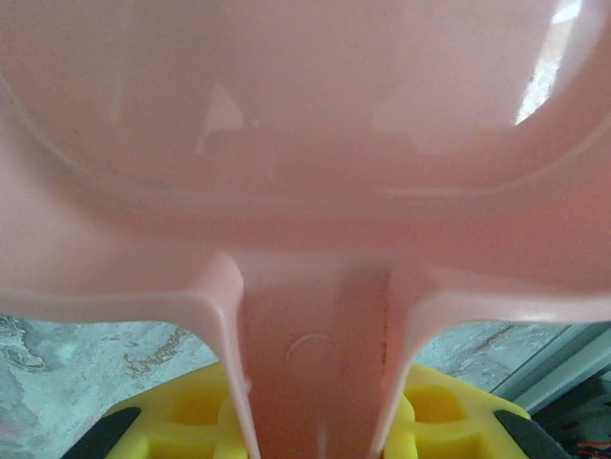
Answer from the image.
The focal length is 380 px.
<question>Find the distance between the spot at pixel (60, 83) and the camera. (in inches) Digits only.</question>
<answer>2.8</answer>
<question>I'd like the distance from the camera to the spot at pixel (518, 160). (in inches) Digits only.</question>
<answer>3.0</answer>
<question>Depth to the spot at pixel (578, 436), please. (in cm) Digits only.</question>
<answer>25.1</answer>
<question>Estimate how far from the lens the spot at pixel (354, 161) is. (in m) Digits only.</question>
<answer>0.076</answer>
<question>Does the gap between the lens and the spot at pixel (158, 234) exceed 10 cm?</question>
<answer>Nope</answer>
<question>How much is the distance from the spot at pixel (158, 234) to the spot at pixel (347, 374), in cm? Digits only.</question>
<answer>4.0</answer>
